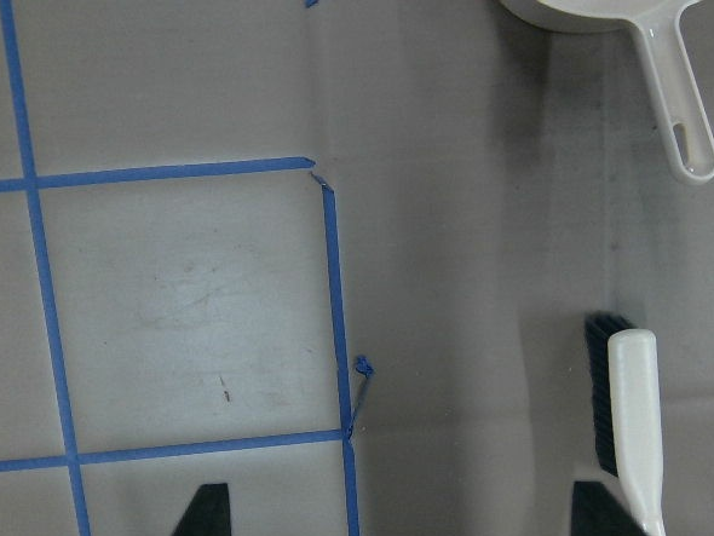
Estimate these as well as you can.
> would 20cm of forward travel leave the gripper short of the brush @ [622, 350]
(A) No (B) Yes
B
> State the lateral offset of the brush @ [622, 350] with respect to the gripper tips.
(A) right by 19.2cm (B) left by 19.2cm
A
